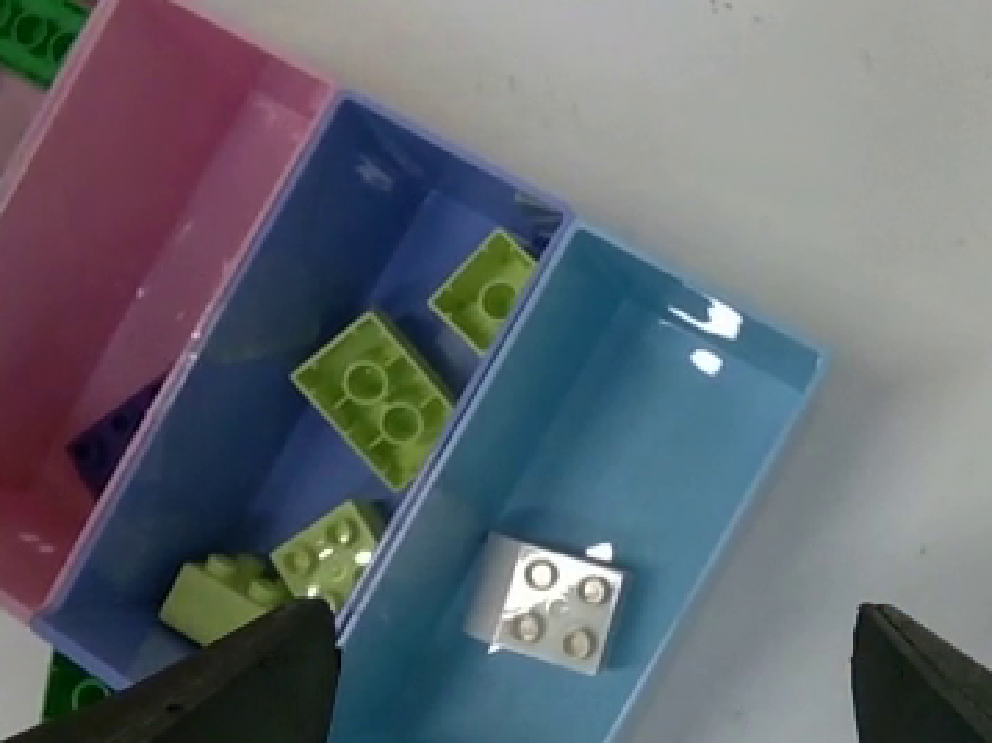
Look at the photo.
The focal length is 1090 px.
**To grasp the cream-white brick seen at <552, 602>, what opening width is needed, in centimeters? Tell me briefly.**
The cream-white brick seen at <552, 602> is roughly 3 cm across.

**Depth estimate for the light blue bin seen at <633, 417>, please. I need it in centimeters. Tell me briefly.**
The z-distance from the camera to the light blue bin seen at <633, 417> is 34 cm.

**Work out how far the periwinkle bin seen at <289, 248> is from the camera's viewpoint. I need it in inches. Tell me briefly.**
The periwinkle bin seen at <289, 248> is at a depth of 12 in.

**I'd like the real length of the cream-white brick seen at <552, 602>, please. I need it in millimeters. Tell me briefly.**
Measured end to end, the cream-white brick seen at <552, 602> is approximately 45 mm.

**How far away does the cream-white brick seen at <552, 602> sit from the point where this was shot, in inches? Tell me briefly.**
The cream-white brick seen at <552, 602> lies at roughly 12 in from the camera.

